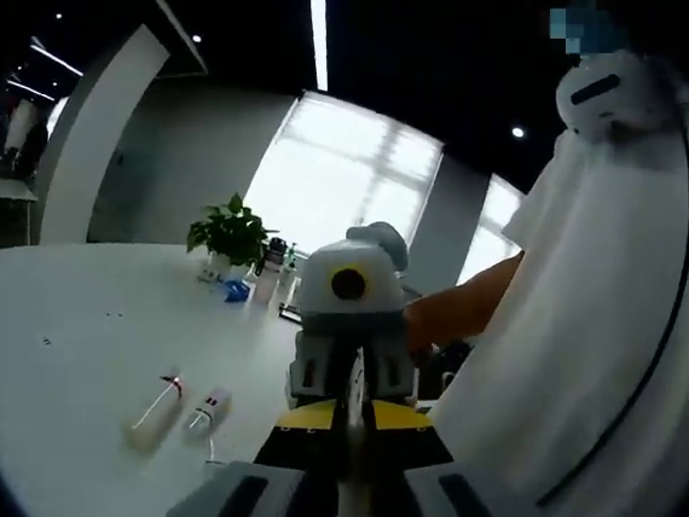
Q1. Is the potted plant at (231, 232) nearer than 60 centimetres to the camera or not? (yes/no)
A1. No

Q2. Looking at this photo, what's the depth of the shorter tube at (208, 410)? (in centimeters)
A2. From the lens, the shorter tube at (208, 410) is about 28 centimetres away.

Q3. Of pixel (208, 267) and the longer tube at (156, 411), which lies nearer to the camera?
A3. Measured from the camera, the closer of pixel (208, 267) and the longer tube at (156, 411) is the longer tube at (156, 411).

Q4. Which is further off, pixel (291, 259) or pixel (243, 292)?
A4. Comparing pixel (291, 259) with pixel (243, 292), the object at greater depth is pixel (291, 259).

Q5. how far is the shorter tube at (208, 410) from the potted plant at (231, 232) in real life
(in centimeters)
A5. distance from the potted plant at (231, 232) to the shorter tube at (208, 410) is roughly 81 centimetres

